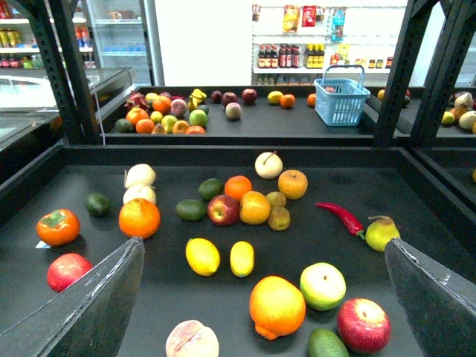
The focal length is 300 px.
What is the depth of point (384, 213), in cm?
81.9
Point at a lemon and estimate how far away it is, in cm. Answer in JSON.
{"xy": [201, 256], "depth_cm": 60.8}
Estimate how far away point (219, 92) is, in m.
1.705
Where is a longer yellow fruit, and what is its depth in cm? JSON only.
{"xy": [242, 257], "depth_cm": 61.1}
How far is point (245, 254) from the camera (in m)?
0.617
